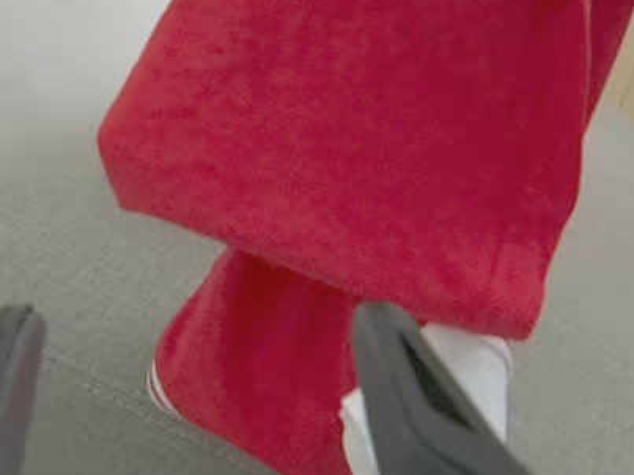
From where this photo was taken, how far away is the spot at pixel column 397, row 58, in metres? No need to be exact. Just the number.
Answer:
0.25
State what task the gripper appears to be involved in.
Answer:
Handling or folding fabric
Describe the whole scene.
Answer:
Soft red fabric fills much of the view, with a broad upper part overlapping a lower part on a grey textured surface. White material shows near the bottom beside a dark gripper finger, and part of another finger is visible at the left edge.
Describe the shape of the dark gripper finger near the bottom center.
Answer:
Long and narrow, with a rounded tip
What's the distance from my viewpoint to the point at column 137, row 345, in metres? No need to be exact. Just the number.
Answer:
0.44
